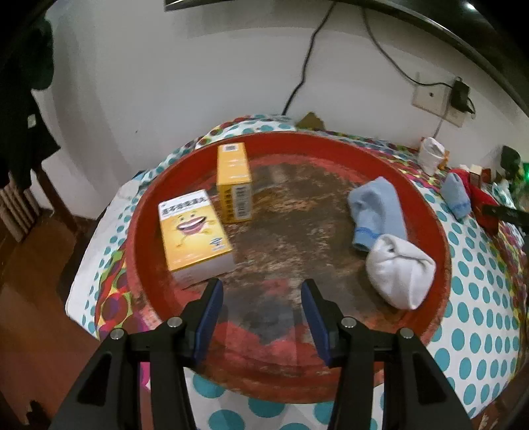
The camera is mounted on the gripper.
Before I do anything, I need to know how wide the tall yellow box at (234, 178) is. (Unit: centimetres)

3.1 cm

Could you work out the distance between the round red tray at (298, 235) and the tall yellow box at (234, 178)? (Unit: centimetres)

8.3 cm

